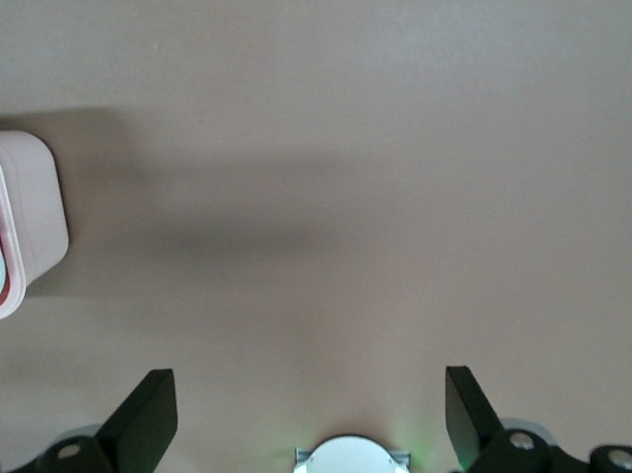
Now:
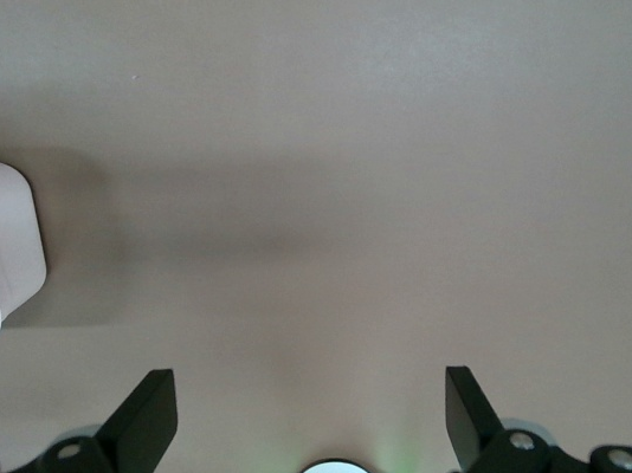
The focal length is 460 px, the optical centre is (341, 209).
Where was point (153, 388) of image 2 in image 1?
on the gripper
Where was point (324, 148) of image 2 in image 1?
[346, 120]
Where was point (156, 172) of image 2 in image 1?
[177, 143]
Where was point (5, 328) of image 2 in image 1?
[28, 295]
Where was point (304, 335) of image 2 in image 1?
[322, 310]
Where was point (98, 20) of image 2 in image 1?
out of view
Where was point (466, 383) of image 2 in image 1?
on the gripper
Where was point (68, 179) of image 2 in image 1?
[89, 149]
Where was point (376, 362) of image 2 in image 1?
[394, 339]
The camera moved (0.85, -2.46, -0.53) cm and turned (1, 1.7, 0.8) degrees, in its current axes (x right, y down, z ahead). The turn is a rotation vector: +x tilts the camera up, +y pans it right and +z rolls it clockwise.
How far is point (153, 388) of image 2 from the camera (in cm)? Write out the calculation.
Match in image 1: it moves with the camera, so can't triangulate
Estimated depth ≈ 13.5 cm
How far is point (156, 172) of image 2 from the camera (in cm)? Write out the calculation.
Match in image 1: (177, 143)
Lens distortion: small
Corrected for the turn = (177, 143) rotated by (-1, -1.7, -0.8) degrees = (161, 153)
Disparity in y = 153 − 172 = -19 px
Pixels from centre = 153 − 209 = -56 px
Depth = (focal length × move down − pixels from centre × move ahead) ÷ disparity = (460 × (-2.46) − (-56) × (-0.53)) ÷ (-19) = (-1131.6 − 29.68) ÷ (-19) = -1161.28 ÷ (-19) = 61.1 cm
